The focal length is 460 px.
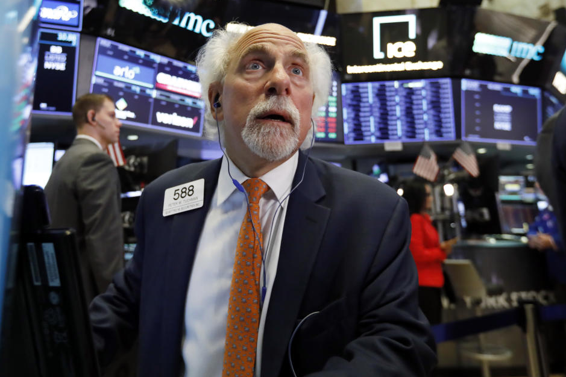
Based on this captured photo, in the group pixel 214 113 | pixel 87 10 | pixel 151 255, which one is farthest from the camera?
pixel 87 10

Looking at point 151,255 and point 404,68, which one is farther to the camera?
point 404,68

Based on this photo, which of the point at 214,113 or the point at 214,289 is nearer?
the point at 214,289

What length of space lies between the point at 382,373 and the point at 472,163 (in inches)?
163

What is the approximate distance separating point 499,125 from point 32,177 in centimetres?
438

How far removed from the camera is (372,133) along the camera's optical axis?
470 centimetres

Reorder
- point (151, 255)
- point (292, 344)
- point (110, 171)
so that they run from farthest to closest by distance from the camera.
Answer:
point (110, 171)
point (151, 255)
point (292, 344)

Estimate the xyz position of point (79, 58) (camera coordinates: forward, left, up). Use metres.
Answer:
(3.21, 1.42, 0.91)

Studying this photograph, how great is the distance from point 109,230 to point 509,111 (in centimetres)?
429

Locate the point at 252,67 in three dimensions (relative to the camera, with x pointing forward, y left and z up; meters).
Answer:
(1.40, 0.09, 0.37)

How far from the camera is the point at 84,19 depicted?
10.5 feet

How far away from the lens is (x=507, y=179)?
21.1 ft

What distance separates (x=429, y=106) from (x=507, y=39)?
108 cm

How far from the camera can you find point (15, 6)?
371 millimetres

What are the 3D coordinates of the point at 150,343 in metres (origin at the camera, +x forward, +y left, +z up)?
(1.17, 0.34, -0.40)

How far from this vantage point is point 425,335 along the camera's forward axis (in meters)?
1.04

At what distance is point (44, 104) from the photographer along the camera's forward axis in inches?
122

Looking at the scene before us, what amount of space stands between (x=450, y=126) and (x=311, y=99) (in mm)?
3658

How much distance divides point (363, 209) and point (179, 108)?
285 cm

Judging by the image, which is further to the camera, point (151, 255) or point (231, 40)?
point (231, 40)

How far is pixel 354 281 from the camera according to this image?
3.55 ft

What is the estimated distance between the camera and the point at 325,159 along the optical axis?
5171mm

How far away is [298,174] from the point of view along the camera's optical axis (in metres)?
1.30
